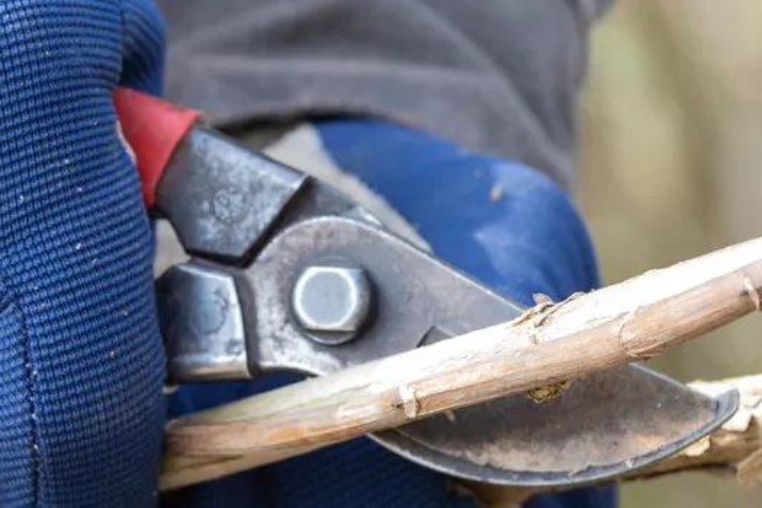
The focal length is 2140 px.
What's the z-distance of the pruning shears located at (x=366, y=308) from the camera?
I'd say 0.305 meters.
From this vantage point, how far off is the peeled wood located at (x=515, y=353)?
The camera is 0.281 meters from the peeled wood located at (x=515, y=353).
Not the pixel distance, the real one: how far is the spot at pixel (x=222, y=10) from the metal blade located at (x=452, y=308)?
I'd say 0.133 meters.
